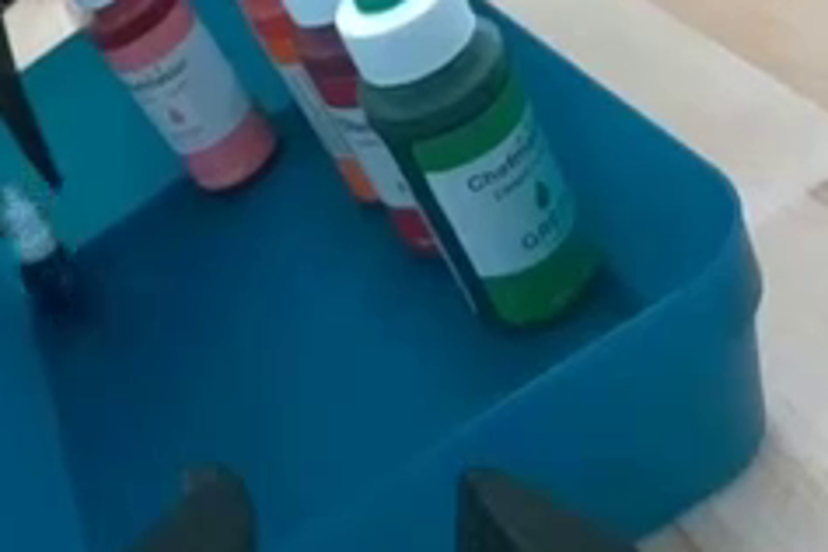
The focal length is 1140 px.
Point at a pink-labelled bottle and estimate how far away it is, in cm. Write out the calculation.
Position in the image: (148, 29)
Opposite edges: (107, 55), (188, 0)
Size in the image = √((188 - 107)² + (55 - 0)²) = 98 px
Physical size ≈ 3.2 cm
Depth = focal length · physical size / size in the image = 1140 · 3.2 / 98 = 37.2 cm
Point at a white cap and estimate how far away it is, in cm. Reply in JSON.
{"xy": [410, 40], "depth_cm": 23.4}
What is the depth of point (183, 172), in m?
0.429
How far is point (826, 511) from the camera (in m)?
0.227
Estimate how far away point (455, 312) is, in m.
0.315
